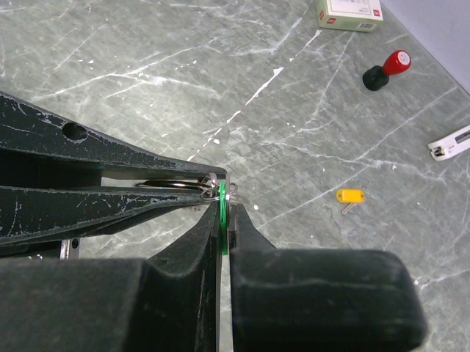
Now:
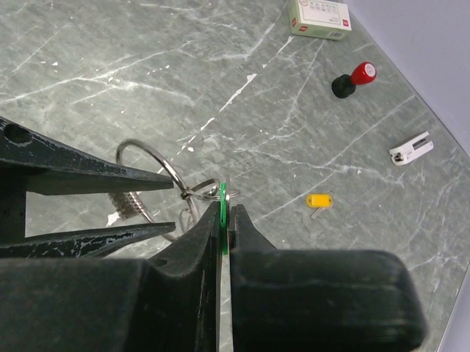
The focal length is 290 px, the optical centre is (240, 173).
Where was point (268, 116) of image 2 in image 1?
[295, 109]
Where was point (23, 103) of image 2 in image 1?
[62, 98]
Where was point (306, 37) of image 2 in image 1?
[335, 29]
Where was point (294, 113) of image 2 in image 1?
[323, 106]
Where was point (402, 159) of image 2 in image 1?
[443, 153]
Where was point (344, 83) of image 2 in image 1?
[376, 74]
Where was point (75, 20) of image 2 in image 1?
[110, 21]
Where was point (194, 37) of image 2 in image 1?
[221, 33]
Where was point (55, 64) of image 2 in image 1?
[91, 62]
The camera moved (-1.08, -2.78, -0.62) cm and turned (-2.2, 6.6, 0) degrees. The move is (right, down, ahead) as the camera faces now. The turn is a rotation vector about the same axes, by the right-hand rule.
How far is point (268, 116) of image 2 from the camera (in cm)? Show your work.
Match in image 1: (295, 109)
Lens distortion: small
Corrected for the turn = (295, 109) rotated by (2.2, -6.6, 0) degrees = (261, 98)
Shift in y = 98 - 116 = -18 px
Pixels from centre = 98 - 173 = -75 px
Depth = (focal length * move down - pixels from centre * move ahead) / shift = (290 * (-2.78) - (-75) * (-0.62)) / (-18) = (-806.2 - 46.5) / (-18) = -852.7 / (-18) = 47.4 cm
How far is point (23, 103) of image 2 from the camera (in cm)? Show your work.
Match in image 1: (62, 98)
Lens distortion: small
Corrected for the turn = (62, 98) rotated by (2.2, -6.6, 0) degrees = (10, 79)
Shift in y = 79 - 103 = -24 px
Pixels from centre = 79 - 173 = -94 px
Depth = (focal length * move down - pixels from centre * move ahead) / shift = (290 * (-2.78) - (-94) * (-0.62)) / (-24) = (-806.2 - 58.28) / (-24) = -864.48 / (-24) = 36.0 cm
